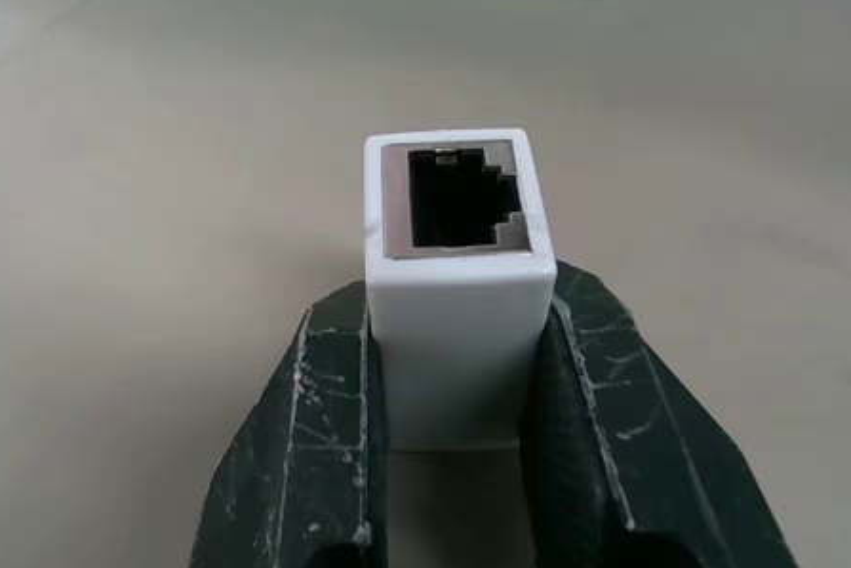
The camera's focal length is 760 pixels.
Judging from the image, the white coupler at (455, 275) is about 4 centimeters long.
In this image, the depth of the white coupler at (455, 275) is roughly 7 centimeters.
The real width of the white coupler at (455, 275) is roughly 2 centimeters.
